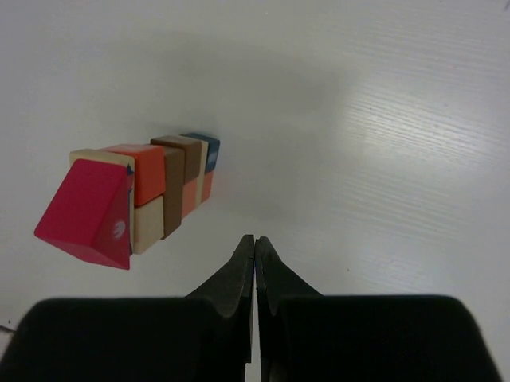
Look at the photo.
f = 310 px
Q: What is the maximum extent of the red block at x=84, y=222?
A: It comes to about 50 millimetres.
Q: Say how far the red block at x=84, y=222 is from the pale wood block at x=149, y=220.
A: It's about 51 millimetres.
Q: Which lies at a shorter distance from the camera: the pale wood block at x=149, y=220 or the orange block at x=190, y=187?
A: I'd say the pale wood block.
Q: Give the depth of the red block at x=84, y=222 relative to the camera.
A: The depth is 141 millimetres.
